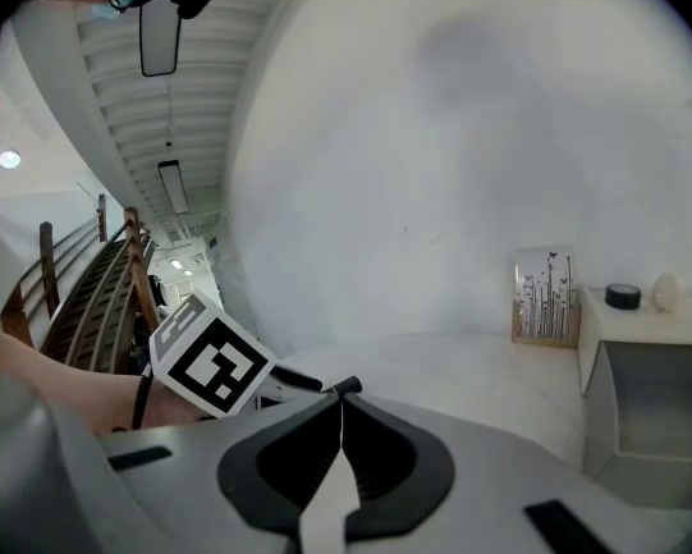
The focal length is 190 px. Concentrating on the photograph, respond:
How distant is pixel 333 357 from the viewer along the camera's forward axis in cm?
37.0

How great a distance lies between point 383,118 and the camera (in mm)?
374

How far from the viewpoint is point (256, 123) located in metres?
0.950

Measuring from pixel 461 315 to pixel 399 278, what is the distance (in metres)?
0.162

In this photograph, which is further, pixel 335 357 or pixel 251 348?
pixel 335 357

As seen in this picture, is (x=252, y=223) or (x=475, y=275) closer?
(x=475, y=275)

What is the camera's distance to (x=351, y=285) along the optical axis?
23.98 inches

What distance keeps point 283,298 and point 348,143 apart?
0.971 meters

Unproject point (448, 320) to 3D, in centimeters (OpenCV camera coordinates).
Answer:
(21.1, 8.6, 36.5)

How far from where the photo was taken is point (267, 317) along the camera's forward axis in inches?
67.18

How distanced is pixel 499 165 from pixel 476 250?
0.472 ft

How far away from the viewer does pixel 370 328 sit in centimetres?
57.8

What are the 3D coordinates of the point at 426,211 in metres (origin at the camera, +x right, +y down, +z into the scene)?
(0.159, -0.131, 0.363)

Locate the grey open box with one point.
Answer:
[676,394]

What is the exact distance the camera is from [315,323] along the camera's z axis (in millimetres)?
896

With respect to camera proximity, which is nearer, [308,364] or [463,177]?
[463,177]

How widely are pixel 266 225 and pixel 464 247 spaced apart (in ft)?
3.639

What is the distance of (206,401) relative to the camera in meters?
0.097
